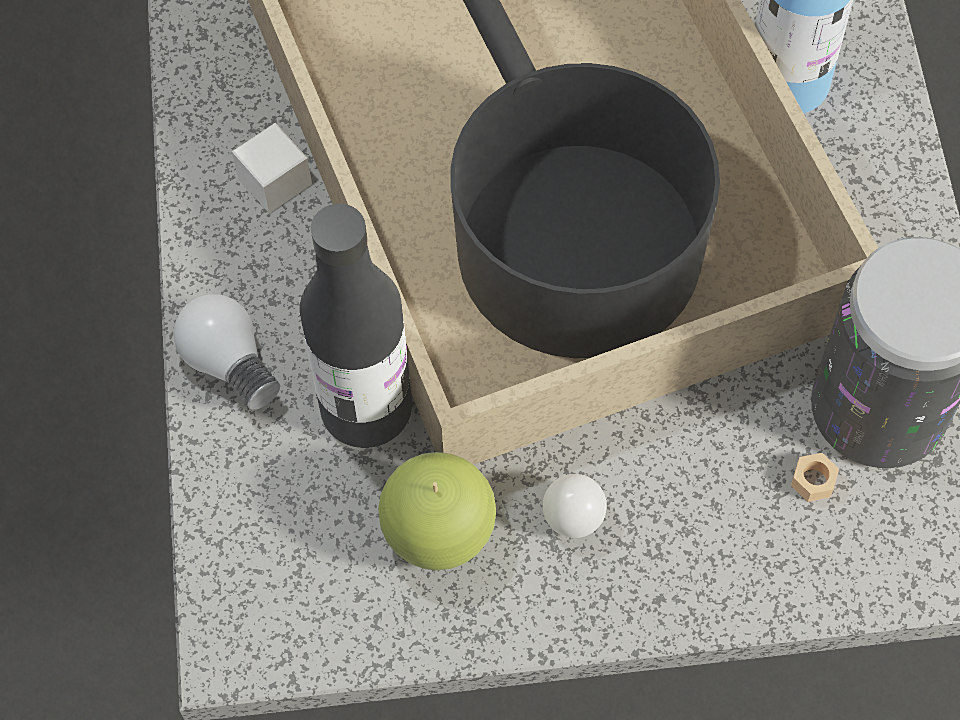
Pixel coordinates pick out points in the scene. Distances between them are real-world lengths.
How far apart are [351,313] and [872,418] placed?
32.4 cm

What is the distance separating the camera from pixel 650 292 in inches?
47.44

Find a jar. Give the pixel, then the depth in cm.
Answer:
[893, 356], 110.6 cm

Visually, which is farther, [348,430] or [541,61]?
[541,61]

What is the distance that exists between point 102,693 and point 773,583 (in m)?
0.867

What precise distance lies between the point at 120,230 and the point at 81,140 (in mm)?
126

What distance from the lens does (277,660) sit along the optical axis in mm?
1185

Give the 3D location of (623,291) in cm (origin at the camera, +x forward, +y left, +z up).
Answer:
(118.8, -8.8, 4.2)

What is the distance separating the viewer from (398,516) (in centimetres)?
116.4

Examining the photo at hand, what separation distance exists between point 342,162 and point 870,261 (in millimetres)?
348

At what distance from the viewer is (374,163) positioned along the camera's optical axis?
1.338m

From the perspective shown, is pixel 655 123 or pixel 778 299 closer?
pixel 778 299

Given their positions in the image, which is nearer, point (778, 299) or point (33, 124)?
point (778, 299)

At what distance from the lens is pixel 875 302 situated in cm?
111.5

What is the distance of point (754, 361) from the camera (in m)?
1.270

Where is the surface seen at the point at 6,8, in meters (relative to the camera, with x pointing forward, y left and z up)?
(2.211, 0.540, 0.401)

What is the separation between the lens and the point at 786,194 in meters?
1.323

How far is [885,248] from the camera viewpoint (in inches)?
44.53

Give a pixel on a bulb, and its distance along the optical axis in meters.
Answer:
(224, 347), 1.232 meters
